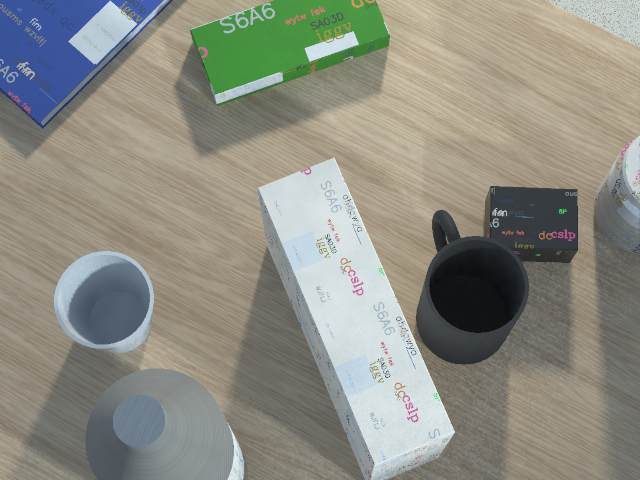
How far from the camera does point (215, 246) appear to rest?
115.3 cm

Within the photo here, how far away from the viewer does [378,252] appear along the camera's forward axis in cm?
115.1

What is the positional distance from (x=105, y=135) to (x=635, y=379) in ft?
1.568

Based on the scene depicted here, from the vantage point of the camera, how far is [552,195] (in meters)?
1.119

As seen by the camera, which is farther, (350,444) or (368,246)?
(350,444)

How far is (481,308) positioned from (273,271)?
17.1 cm

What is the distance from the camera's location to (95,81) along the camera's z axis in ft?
3.910

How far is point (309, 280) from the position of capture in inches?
38.65

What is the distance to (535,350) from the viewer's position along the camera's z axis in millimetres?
1129

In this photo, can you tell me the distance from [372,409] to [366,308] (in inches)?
2.77

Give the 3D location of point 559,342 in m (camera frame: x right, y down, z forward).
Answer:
(0.192, 0.082, 1.130)

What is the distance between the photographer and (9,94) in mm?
1173

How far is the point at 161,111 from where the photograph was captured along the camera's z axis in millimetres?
1184

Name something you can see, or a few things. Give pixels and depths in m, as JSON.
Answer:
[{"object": "box", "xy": [534, 222], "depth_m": 1.113}]

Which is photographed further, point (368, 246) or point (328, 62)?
point (328, 62)

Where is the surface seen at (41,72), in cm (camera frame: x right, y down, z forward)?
(-23.3, -14.0, 117.8)

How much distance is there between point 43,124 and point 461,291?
0.375 metres

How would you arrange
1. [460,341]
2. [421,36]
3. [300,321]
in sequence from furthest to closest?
1. [421,36]
2. [300,321]
3. [460,341]
